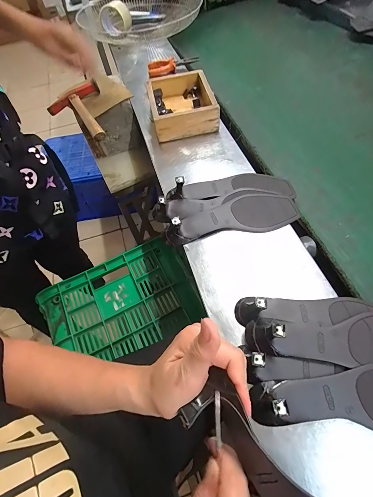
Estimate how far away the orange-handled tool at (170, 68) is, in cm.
82.1
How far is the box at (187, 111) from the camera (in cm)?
67.4
